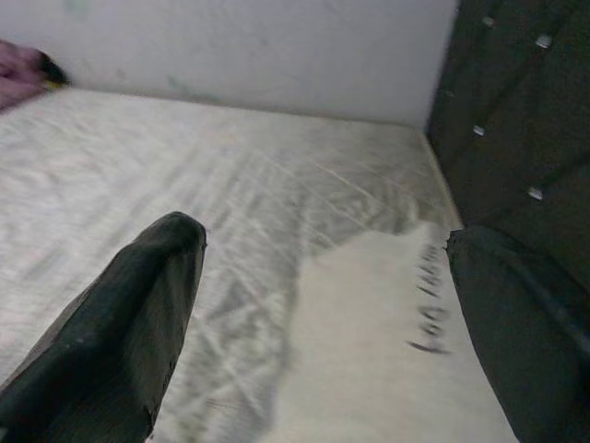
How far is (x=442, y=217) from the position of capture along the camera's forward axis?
778mm

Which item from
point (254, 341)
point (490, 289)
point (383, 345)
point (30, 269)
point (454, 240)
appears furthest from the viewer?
point (30, 269)

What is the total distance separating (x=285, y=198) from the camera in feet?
2.63

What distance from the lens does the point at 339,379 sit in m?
0.32

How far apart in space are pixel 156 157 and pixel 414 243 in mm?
681

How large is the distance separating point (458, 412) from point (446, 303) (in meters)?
0.11

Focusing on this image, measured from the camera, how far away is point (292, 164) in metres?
0.93

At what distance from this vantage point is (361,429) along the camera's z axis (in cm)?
27.5

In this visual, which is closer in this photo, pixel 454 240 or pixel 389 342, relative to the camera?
pixel 454 240

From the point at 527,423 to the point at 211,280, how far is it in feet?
1.84

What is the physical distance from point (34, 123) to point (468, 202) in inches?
44.54

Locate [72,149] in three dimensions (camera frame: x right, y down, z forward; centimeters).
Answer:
(-55.3, -16.8, 92.1)

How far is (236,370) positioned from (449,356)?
271 mm

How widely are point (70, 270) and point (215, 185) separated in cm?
33.3

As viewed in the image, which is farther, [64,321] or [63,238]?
[63,238]

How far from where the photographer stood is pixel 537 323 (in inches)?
2.65

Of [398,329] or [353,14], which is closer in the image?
[398,329]

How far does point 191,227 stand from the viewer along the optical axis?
9.1 centimetres

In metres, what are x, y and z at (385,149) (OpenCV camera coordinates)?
(0.244, -0.186, 1.024)

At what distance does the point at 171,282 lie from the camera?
7.5 centimetres

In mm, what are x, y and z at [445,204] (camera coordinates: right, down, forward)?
(325, -30, 818)

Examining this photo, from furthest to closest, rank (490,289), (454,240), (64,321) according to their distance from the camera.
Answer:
1. (454,240)
2. (490,289)
3. (64,321)

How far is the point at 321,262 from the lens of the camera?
526 mm
